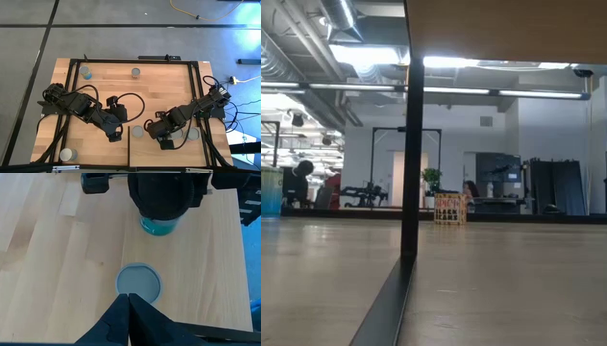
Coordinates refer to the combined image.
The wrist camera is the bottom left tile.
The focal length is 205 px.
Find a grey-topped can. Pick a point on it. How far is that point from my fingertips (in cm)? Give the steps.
Where the fingertips would meet: at (125, 302), depth ≈ 11.0 cm
Grey-topped can: at (138, 282), depth ≈ 28.7 cm
Ahead = object depth - fingertip depth = 28.7 - 11.0 = 17.7 cm
Right of the fingertips ≈ 3.4 cm
Down from the fingertips ≈ 0.3 cm
Straight-line distance = √(ahead² + right² + down²) = √(17.7² + 3.4² + 0.3²) = 18.0 cm
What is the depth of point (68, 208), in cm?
53.9
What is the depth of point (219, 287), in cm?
30.9
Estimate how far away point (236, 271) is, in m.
0.317
